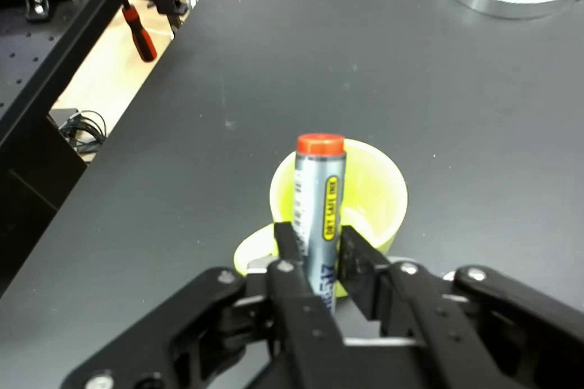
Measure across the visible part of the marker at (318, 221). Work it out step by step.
Actual size ≈ 1.7 cm
Edges: (293, 219), (340, 223)
Size in the image = √((340 − 293)² + (223 − 219)²) = 47 px
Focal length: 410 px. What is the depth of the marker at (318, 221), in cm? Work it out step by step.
Distance from the camera = focal length × actual size ÷ size in the image = 410 × 1.7 ÷ 47 = 14.8 cm
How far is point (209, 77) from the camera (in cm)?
45.6
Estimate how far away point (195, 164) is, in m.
0.404
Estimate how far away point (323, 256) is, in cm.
15.4
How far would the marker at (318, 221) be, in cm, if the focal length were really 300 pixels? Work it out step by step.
Distance from the camera = focal length × actual size ÷ size in the image = 300 × 1.7 ÷ 47 = 10.9 cm
